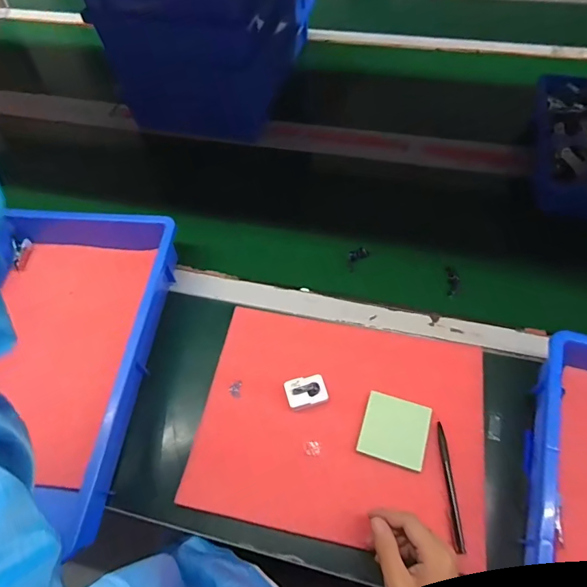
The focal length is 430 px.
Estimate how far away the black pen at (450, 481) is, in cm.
49.0
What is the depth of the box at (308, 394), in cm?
54.7
